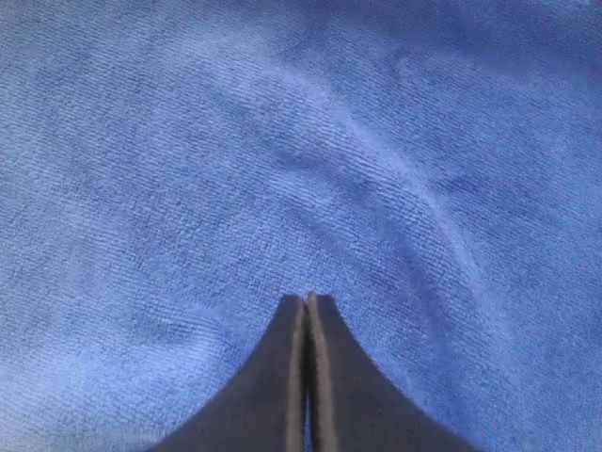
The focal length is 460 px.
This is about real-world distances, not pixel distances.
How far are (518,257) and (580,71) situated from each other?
7.4 cm

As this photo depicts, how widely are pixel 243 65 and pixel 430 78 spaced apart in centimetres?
6.9

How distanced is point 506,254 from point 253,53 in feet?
0.374

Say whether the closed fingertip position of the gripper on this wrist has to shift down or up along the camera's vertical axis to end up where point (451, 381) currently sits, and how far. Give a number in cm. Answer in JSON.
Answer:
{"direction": "down", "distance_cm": 2.6}

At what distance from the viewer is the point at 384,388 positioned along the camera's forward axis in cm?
7.5

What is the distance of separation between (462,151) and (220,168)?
0.087 metres

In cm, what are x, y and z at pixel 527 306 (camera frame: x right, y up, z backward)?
(7.7, -3.4, -15.9)

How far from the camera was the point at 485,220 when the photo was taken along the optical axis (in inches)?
6.45

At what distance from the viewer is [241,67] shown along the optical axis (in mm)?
166

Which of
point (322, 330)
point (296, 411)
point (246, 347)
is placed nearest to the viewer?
point (296, 411)

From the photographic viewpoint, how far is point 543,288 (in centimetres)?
16.0

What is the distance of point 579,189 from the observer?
166mm

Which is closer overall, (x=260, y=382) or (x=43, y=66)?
(x=260, y=382)

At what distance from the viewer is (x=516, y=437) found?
0.498ft

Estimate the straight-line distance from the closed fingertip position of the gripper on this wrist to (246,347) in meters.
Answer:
0.041

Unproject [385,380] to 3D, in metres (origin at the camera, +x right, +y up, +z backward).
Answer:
(0.014, -0.029, -0.078)

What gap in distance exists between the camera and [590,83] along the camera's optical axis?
172 millimetres

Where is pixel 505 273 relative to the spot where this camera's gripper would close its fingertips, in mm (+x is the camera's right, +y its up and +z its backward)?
(69, 8, -41)

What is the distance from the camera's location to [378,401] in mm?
71

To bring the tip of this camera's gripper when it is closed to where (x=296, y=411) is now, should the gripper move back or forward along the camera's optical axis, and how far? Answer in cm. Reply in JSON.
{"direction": "back", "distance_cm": 5.0}

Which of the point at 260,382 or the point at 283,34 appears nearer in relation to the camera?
the point at 260,382

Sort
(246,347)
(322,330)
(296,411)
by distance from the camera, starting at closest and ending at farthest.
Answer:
(296,411), (322,330), (246,347)

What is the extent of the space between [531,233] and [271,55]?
0.112 m

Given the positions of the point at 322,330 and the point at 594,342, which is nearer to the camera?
the point at 322,330

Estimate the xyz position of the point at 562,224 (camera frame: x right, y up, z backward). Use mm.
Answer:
(92, -7, -164)

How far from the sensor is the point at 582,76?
17.2cm

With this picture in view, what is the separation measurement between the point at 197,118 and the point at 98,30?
0.047 metres
